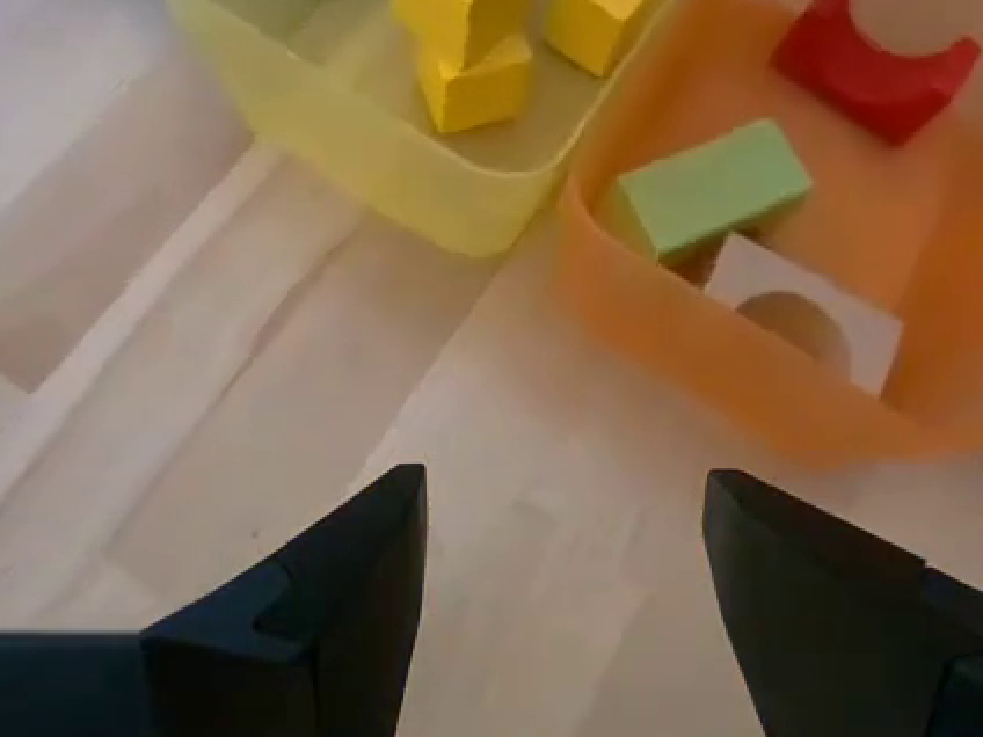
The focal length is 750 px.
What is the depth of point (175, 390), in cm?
22.8
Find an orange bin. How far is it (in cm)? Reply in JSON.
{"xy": [940, 223], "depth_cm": 27.6}
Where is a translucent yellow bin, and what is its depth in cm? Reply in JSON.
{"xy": [404, 168], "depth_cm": 21.5}
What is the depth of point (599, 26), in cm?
25.6
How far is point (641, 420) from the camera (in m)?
0.244
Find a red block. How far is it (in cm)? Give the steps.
Location: (886, 89)
Edge pixels: (808, 10), (946, 103)
Span in the image = √((946 − 808)² + (103 − 10)²) = 166 px
Actual span ≈ 6.1 cm
Distance = focal length × actual span / span in the image = 750 × 6.1 / 166 = 27.6 cm
